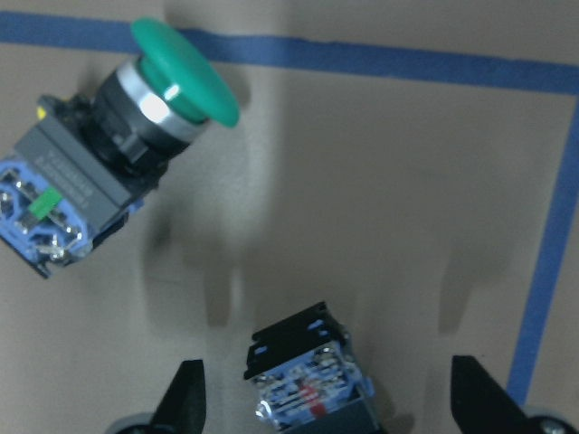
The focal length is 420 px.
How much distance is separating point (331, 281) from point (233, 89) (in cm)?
7.8

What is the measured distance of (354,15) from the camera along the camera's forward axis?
0.453 ft

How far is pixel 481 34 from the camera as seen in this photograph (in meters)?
0.14

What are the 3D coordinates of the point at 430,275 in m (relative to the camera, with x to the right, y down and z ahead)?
(0.053, 0.022, 0.161)

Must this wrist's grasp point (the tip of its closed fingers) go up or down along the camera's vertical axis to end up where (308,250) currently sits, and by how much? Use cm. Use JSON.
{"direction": "up", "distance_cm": 4.5}

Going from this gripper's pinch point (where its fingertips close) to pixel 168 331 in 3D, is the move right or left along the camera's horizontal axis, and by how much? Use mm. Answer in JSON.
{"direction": "left", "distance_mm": 61}

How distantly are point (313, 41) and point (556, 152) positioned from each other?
0.10 meters

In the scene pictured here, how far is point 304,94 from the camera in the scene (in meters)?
0.14

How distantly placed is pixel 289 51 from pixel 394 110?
0.04 metres

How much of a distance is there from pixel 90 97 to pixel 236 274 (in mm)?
80

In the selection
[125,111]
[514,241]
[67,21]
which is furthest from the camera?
[514,241]

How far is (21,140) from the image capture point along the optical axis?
0.375 ft

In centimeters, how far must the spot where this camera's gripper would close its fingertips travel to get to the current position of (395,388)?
3.5

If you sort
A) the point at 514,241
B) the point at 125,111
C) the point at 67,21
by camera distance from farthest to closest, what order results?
the point at 514,241 → the point at 67,21 → the point at 125,111

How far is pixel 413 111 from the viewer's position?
0.15 m

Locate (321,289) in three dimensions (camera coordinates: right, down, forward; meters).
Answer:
(0.011, 0.027, 0.161)

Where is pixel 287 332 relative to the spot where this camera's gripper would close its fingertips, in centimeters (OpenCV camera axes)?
(-1.4, -1.5, -0.3)

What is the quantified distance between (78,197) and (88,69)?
50mm

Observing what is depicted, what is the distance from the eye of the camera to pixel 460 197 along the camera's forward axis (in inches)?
6.05

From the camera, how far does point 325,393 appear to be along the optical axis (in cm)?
14.2

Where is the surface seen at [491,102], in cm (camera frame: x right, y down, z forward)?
(7.0, -4.0, 14.6)

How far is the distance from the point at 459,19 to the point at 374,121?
43 millimetres

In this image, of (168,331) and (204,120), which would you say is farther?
(168,331)

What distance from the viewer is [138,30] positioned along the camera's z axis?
108mm

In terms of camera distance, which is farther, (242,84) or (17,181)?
(242,84)

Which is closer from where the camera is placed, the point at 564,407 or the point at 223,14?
the point at 223,14

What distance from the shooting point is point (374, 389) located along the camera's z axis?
6.80 inches
